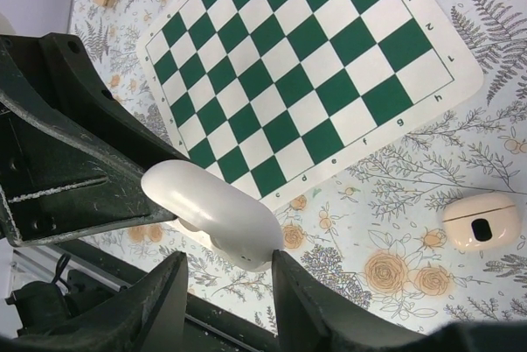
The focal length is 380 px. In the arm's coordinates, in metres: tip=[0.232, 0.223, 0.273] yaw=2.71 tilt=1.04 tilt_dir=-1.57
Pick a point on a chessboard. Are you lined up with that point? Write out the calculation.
Chessboard: pixel (295, 81)
Where the gripper would land if lowered vertically: (236, 258)
Error right in the picture ≈ -0.097 m (measured in the arm's xy plane; from this camera angle, the point appears right of the landing spot)
Error up in the picture ≈ 0.172 m
Picture right, in the arm's axes = (cos(yaw), sin(yaw)) = (cos(2.71), sin(2.71)) = (-0.908, 0.418)
Picture up, in the arm's axes = (-sin(yaw), cos(yaw)) = (-0.418, -0.908)
Move = error right × picture right + error up × picture up = -0.097 × (-0.908, 0.418) + 0.172 × (-0.418, -0.908) = (0.016, -0.197) m
Target = tip + move = (0.232, 0.223) + (0.016, -0.197) = (0.248, 0.026) m
Length of the move = √(0.016² + (-0.197)²) = 0.198 m
Lined up (within 0.02 m)? 0.198 ≥ 0.02, so no
